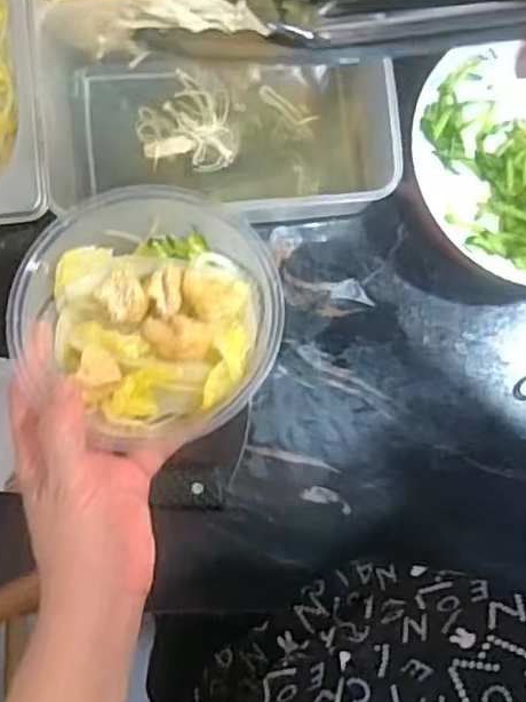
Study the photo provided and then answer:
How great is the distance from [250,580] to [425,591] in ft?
0.63

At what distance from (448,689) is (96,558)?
17.1 centimetres

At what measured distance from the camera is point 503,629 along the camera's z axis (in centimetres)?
28.9

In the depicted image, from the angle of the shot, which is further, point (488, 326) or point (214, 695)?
point (488, 326)

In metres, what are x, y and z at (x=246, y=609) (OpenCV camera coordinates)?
(-0.011, 0.178, 0.505)

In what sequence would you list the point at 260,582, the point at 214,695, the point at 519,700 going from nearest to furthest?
the point at 519,700
the point at 214,695
the point at 260,582

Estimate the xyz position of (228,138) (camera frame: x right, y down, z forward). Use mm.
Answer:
(-26, -161, 535)

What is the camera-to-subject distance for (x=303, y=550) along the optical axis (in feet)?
1.70

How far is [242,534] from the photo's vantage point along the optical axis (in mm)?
514

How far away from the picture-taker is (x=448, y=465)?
0.53 meters

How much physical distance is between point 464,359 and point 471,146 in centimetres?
16.3

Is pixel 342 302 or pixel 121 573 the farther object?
pixel 342 302

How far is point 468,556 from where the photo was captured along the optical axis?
0.52 meters

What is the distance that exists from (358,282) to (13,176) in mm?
255

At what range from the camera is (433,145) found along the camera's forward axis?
526 millimetres

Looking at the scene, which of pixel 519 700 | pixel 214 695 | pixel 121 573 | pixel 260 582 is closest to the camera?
pixel 519 700

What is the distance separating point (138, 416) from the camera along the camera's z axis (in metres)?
0.41

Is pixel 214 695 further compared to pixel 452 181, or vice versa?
pixel 452 181

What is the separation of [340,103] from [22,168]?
0.812 feet

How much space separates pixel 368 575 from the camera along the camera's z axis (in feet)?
1.27

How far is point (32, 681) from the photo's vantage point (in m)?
0.34

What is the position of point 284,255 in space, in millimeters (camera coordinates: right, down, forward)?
(17, -72, 533)

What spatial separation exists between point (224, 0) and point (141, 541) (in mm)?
264
